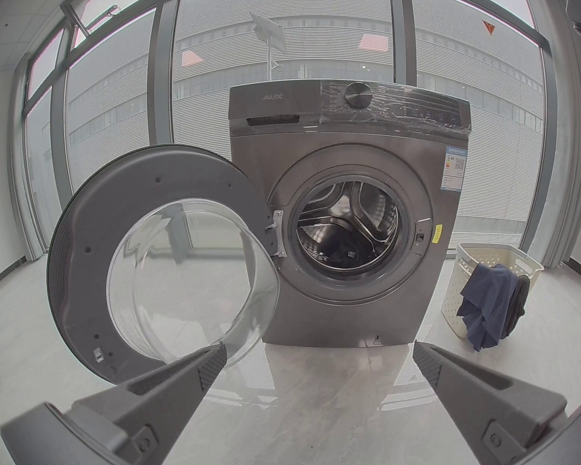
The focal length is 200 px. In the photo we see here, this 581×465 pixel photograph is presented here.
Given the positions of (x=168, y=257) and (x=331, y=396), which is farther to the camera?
(x=331, y=396)

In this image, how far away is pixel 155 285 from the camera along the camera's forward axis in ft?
0.886

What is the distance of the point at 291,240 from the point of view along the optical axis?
521 mm

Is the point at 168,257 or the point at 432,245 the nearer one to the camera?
the point at 168,257

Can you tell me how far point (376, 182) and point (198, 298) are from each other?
17.54 inches

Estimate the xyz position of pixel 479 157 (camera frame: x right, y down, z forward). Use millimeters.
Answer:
(1284, -557, 965)

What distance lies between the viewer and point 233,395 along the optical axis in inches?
20.09

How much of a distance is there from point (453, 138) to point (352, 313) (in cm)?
57.0

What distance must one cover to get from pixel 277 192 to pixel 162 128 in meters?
1.149

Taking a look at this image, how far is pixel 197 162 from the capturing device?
292mm

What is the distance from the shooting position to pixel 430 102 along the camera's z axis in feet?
1.101

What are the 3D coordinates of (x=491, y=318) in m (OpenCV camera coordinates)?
(0.678, 0.286, 0.429)

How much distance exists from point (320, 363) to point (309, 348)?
0.254 ft

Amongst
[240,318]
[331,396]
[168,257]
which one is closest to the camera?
[168,257]

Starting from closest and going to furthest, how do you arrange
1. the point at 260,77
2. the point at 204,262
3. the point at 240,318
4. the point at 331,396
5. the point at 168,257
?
the point at 168,257, the point at 204,262, the point at 240,318, the point at 331,396, the point at 260,77

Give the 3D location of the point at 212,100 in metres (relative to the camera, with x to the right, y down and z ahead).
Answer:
(-0.501, -0.820, 1.089)

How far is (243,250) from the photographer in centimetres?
38.7

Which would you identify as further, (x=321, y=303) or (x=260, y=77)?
(x=260, y=77)

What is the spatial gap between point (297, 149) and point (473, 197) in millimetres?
1447

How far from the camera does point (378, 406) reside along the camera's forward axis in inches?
16.88

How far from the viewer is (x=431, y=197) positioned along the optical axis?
1.361 ft

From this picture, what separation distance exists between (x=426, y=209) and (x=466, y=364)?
1.586 ft

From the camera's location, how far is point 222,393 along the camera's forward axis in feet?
1.694
